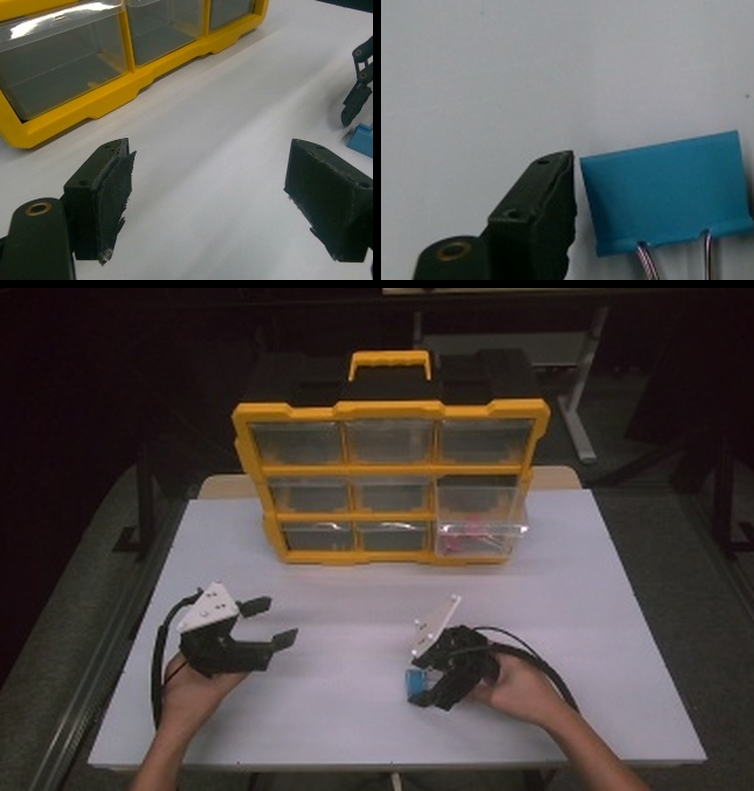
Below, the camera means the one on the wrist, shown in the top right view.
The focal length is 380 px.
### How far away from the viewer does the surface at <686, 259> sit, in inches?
4.1

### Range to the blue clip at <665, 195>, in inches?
3.7

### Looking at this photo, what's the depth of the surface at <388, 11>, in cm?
15.3

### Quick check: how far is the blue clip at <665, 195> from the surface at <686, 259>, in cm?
2.4

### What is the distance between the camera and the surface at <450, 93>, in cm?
13.7

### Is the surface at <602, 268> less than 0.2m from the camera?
Yes

